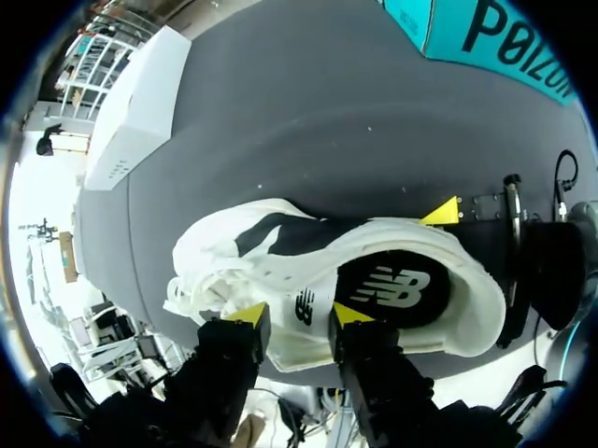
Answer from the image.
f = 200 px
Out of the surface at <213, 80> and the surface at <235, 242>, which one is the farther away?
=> the surface at <213, 80>
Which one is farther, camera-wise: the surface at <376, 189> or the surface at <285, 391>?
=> It would be the surface at <285, 391>.
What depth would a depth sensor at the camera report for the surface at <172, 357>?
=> Looks like 122.4 cm.
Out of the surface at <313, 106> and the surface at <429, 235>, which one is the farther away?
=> The surface at <313, 106> is deeper.
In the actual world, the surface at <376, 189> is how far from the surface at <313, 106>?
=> ~10.8 cm
